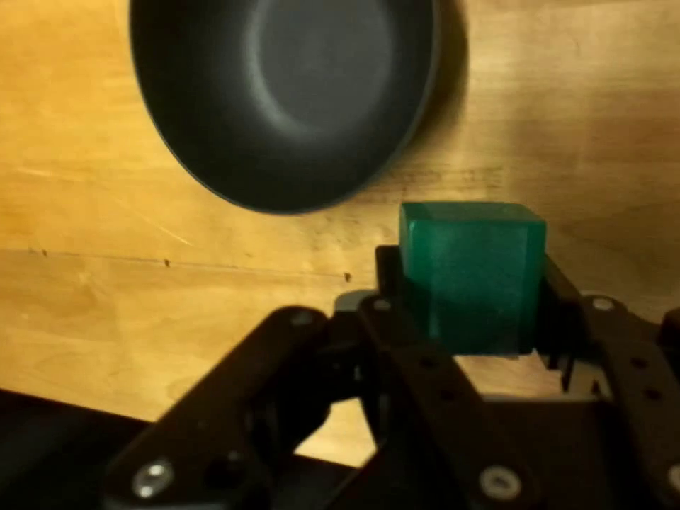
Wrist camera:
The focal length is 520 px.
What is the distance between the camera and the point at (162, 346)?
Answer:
44.2 centimetres
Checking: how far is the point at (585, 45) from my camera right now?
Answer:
26.1 centimetres
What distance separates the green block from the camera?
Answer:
14.0 centimetres
